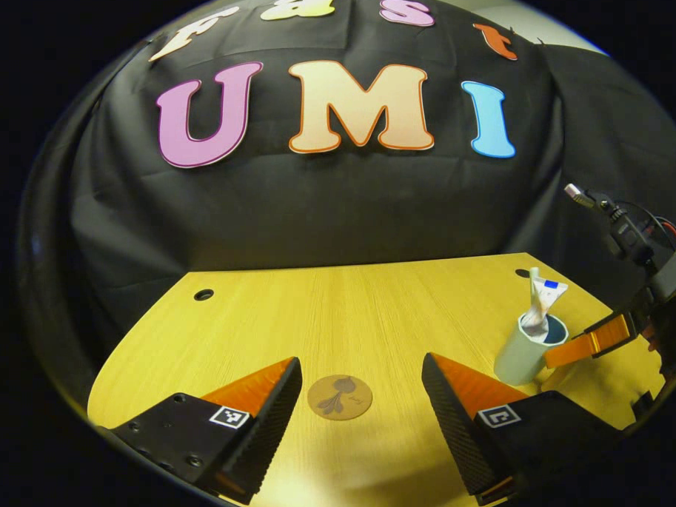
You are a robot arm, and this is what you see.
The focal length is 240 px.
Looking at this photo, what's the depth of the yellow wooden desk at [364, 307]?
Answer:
around 433 millimetres
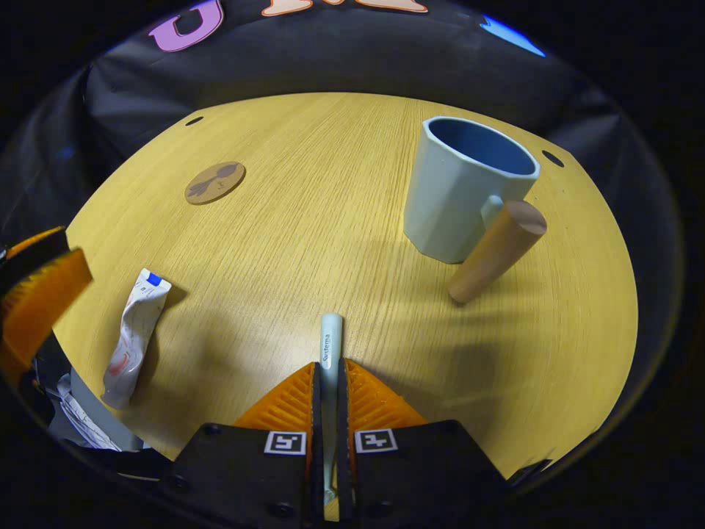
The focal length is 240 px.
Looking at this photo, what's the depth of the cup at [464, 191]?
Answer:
around 114 millimetres
